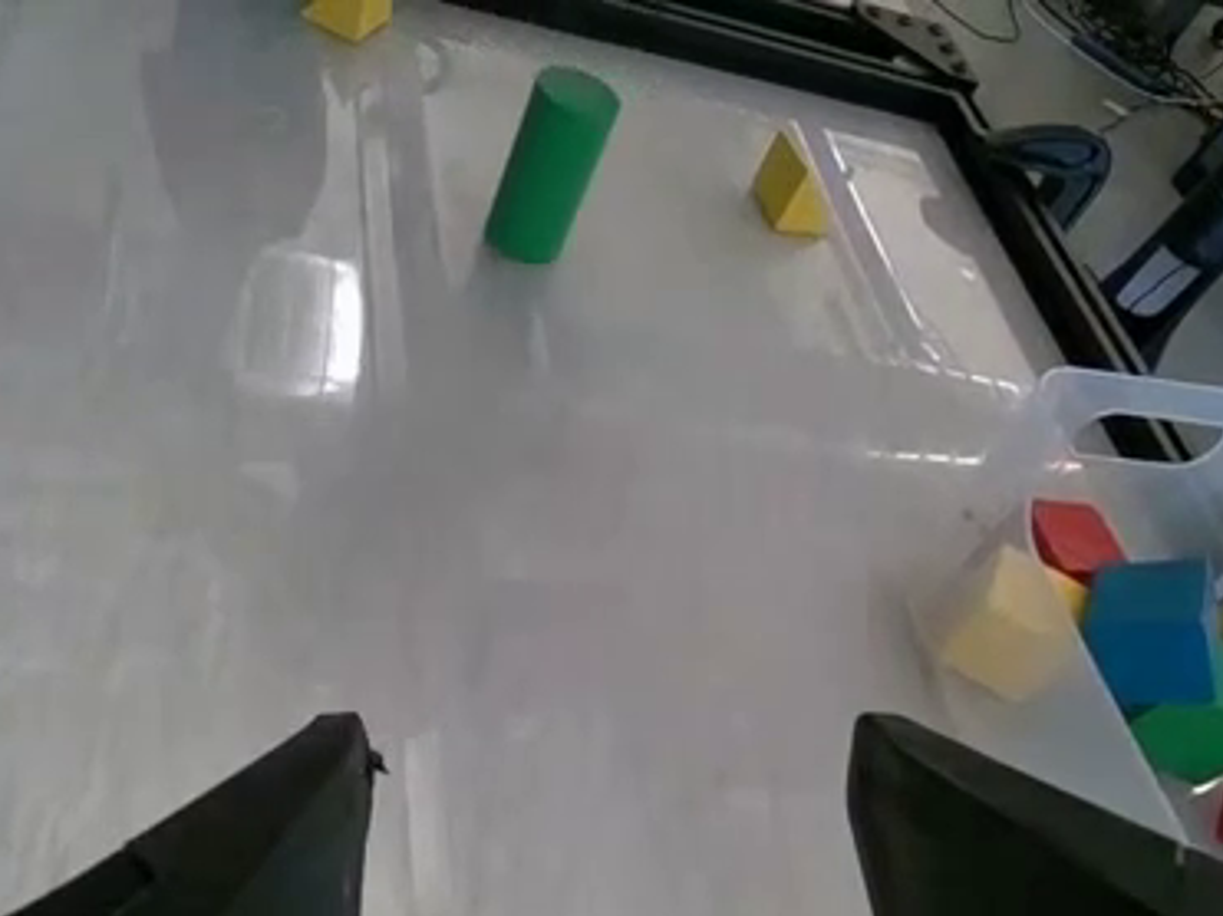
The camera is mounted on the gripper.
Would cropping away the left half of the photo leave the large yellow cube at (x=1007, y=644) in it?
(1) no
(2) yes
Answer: 2
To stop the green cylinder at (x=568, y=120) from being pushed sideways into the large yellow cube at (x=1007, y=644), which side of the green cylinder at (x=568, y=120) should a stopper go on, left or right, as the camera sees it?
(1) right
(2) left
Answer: 1
